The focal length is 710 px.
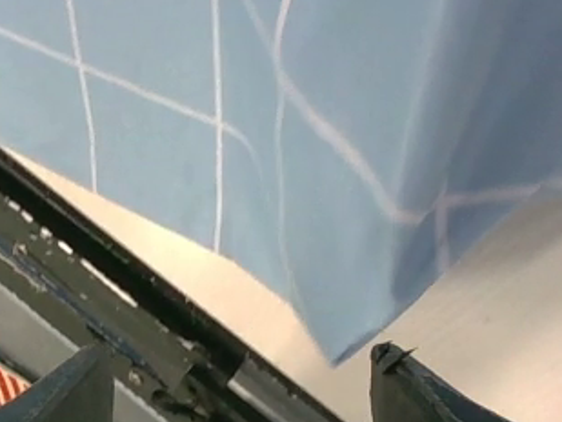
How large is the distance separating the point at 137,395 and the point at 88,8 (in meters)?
0.318

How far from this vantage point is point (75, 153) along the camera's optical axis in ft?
1.276

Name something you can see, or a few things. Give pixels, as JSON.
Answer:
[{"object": "cloth", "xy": [395, 53]}]

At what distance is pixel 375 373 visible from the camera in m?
0.140

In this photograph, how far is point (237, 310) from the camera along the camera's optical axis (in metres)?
0.394

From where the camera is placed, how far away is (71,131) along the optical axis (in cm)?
38.0

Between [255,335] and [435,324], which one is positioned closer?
[435,324]

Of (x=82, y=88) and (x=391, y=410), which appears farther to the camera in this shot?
(x=82, y=88)

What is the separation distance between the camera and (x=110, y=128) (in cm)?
35.9

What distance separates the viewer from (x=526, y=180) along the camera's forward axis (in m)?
0.195

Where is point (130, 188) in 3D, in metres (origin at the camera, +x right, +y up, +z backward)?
(-0.081, 0.012, -0.380)

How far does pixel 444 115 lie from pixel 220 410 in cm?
34.7

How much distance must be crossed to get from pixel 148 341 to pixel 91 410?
1.170ft

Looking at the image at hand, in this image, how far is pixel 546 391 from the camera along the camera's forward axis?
0.297m

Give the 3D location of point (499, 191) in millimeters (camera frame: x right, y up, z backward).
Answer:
(57, 5, -188)

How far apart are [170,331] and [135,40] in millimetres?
202

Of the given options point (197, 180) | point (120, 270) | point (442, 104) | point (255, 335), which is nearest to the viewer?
point (442, 104)

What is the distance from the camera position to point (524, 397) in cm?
30.7
